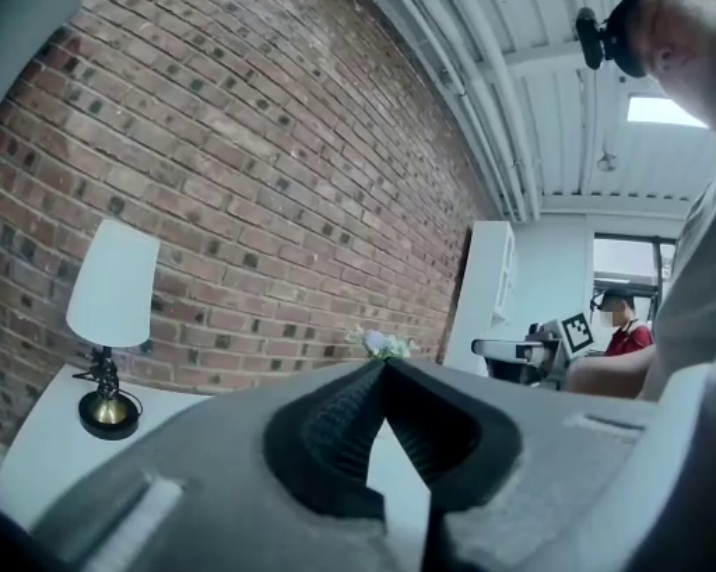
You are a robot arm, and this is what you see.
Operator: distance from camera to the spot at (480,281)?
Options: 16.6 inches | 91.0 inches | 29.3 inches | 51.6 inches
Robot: 51.6 inches
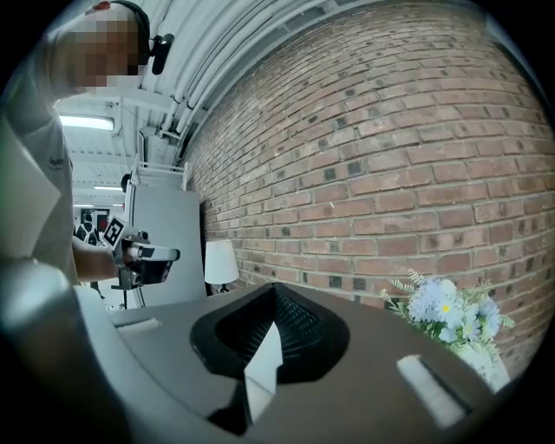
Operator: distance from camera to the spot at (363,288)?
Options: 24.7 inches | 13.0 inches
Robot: 13.0 inches
